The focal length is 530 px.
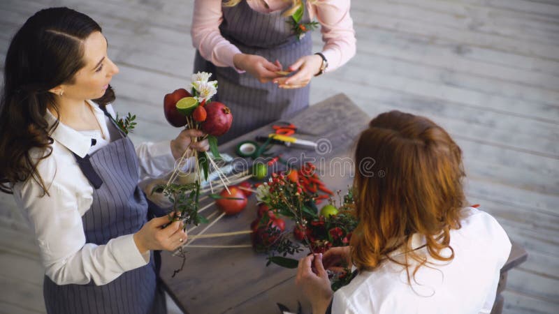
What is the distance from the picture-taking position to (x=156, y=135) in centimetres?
334

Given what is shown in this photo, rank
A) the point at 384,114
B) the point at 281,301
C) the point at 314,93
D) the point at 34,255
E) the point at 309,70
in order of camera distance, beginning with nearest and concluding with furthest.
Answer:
the point at 384,114 < the point at 281,301 < the point at 309,70 < the point at 34,255 < the point at 314,93

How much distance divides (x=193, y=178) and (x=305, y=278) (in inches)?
20.4

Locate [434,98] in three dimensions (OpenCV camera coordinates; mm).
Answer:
(1035, -390, 3533)

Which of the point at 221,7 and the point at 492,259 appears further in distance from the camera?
the point at 221,7

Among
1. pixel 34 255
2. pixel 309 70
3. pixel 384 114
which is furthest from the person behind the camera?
pixel 34 255

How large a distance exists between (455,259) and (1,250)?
2413 mm

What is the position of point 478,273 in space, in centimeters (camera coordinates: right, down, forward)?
(46, 27, 122)

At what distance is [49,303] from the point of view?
1.65 meters

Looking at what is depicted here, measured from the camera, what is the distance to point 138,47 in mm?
3834

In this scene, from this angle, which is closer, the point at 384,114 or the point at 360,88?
the point at 384,114

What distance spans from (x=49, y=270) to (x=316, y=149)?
100cm

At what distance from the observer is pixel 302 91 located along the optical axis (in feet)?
7.43

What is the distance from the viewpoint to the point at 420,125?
111cm

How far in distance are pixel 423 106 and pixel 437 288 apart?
248 centimetres

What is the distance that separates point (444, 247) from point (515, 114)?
258cm

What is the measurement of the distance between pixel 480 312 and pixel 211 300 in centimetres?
74

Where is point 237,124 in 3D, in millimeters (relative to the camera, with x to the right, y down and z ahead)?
(-187, -144, 2336)

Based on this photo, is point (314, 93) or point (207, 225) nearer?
point (207, 225)

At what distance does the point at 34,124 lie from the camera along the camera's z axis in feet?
4.36

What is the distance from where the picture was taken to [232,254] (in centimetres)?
165

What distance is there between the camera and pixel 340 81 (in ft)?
12.0

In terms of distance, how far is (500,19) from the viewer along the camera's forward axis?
159 inches
